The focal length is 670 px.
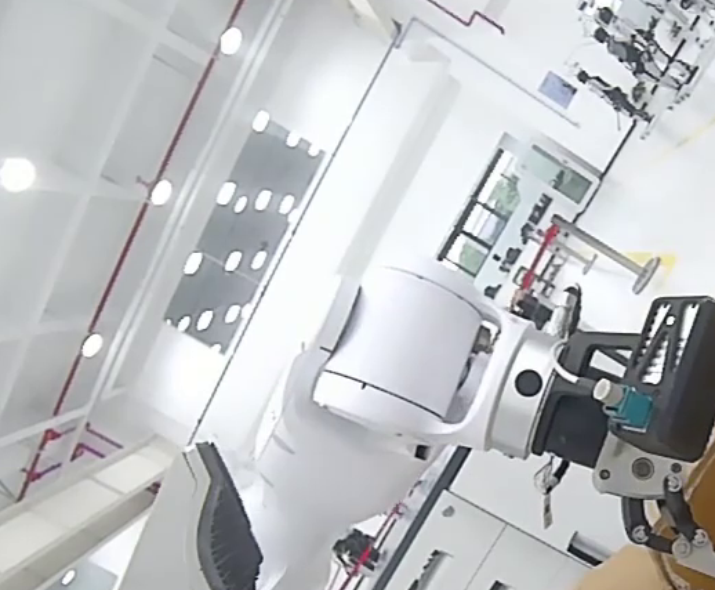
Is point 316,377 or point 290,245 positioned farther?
point 290,245

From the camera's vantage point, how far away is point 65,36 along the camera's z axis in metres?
3.79

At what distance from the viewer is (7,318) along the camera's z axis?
14.462 ft

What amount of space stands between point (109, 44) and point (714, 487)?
13.565ft

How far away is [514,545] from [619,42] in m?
4.40

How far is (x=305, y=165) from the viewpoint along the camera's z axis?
17.374 feet

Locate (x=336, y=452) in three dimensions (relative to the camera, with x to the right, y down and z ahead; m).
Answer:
(-0.008, 0.092, 0.423)

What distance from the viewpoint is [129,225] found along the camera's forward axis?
491.6 centimetres

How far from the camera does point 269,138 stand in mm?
5340

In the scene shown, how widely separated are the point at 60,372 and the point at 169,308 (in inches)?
35.09

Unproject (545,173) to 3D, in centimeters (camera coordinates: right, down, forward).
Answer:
(139.7, -92.6, 480.1)

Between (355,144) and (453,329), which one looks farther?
(355,144)

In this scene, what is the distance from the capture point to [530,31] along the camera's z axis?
4.75 metres

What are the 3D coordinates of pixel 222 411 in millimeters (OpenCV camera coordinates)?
(-938, 854, 5585)

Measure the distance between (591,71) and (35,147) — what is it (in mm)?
3414

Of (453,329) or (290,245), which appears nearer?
(453,329)

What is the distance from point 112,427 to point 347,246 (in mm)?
2323

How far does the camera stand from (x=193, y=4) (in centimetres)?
441.3

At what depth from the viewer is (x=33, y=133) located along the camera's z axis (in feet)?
12.92

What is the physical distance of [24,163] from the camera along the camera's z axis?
13.012 ft

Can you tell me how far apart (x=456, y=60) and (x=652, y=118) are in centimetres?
147.2
